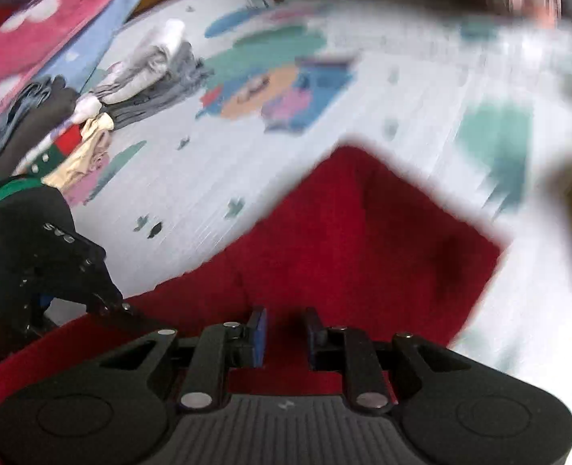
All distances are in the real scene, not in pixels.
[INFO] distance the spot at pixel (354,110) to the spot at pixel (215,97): 26.9 cm
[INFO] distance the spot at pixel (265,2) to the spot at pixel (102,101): 83.0 cm
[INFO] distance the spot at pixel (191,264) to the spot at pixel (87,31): 73.6 cm
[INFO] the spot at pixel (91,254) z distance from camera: 12.8 cm
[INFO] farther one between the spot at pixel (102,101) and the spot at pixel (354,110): the spot at pixel (102,101)
